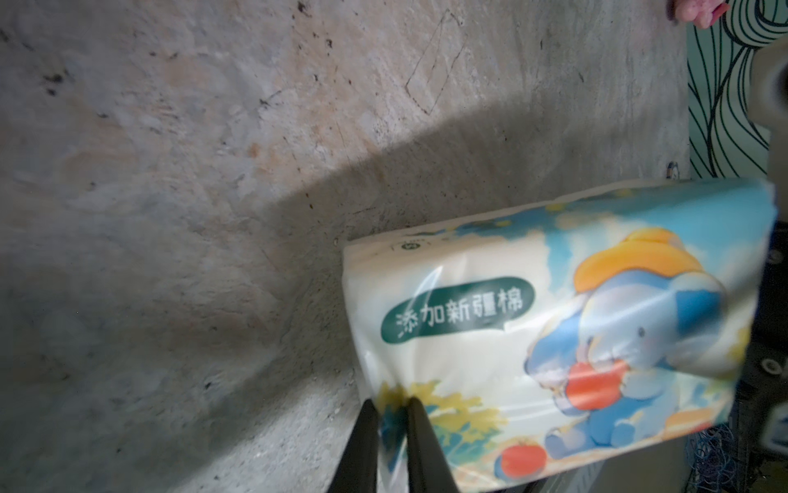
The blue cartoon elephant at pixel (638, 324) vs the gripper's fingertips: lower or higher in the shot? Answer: The blue cartoon elephant at pixel (638, 324) is higher in the shot.
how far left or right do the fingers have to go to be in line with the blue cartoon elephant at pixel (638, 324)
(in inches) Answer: That's 3 in to the right.
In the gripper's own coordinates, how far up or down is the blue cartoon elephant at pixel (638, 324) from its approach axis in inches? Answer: You need 1 in up.
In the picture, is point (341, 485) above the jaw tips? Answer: No.
